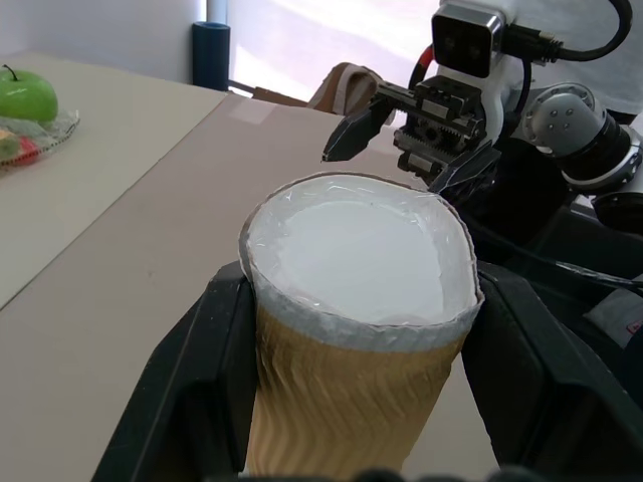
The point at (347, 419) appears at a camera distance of 0.079 m.
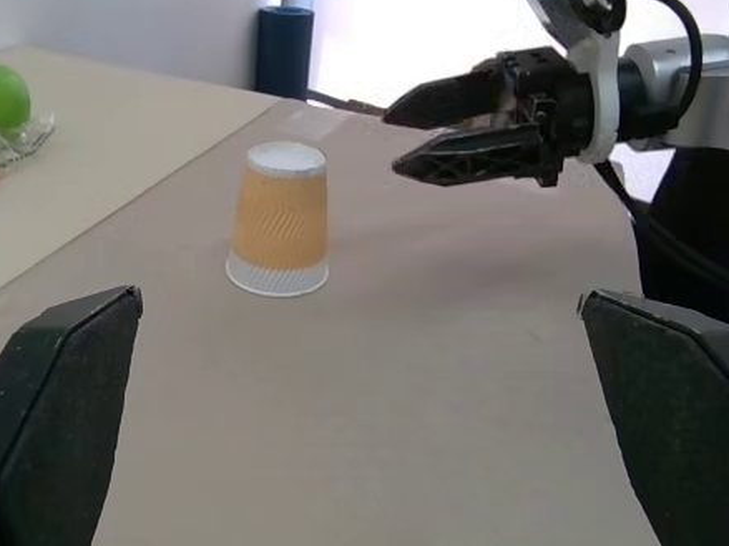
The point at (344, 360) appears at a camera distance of 0.377 m.
